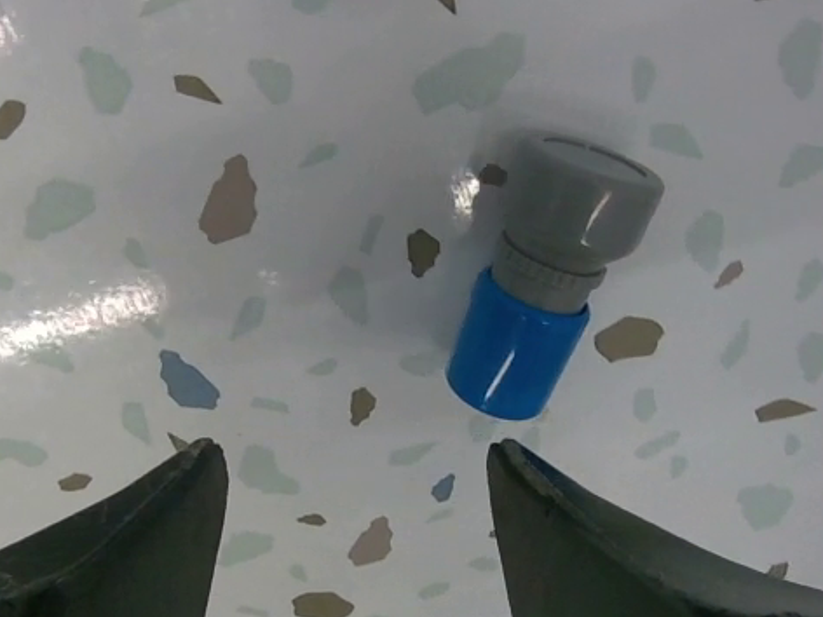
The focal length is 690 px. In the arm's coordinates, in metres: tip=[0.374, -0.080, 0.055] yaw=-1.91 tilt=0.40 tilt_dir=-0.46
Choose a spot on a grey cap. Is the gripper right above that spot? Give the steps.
Grey cap: pixel (578, 203)
Where the gripper would land: (347, 356)
Error right in the image ~ 0.050 m
Error up in the image ~ 0.048 m
Image right, in the arm's axes = (cos(yaw), sin(yaw)) = (cos(-1.91), sin(-1.91)) = (-0.333, -0.943)
Image up, in the arm's axes = (-sin(yaw), cos(yaw)) = (0.943, -0.333)
Move = error right * image right + error up * image up = 0.050 * (-0.333, -0.943) + 0.048 * (0.943, -0.333) = (0.029, -0.063) m
Goal = tip + move = (0.374, -0.080) + (0.029, -0.063) = (0.403, -0.143) m
Distance to move = sqrt(0.029**2 + (-0.063)**2) = 0.069 m
Lined up (within 0.02 m)? 0.069 >= 0.02, so no
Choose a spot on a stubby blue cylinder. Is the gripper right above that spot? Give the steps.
Stubby blue cylinder: pixel (511, 354)
Where the gripper would land: (347, 356)
Error right in the image ~ 0.040 m
Error up in the image ~ 0.011 m
Image right, in the arm's axes = (cos(yaw), sin(yaw)) = (cos(-1.91), sin(-1.91)) = (-0.333, -0.943)
Image up, in the arm's axes = (-sin(yaw), cos(yaw)) = (0.943, -0.333)
Move = error right * image right + error up * image up = 0.040 * (-0.333, -0.943) + 0.011 * (0.943, -0.333) = (-0.003, -0.041) m
Goal = tip + move = (0.374, -0.080) + (-0.003, -0.041) = (0.371, -0.121) m
Distance to move = sqrt((-0.003)**2 + (-0.041)**2) = 0.041 m
Lined up (within 0.02 m)? 0.041 >= 0.02, so no
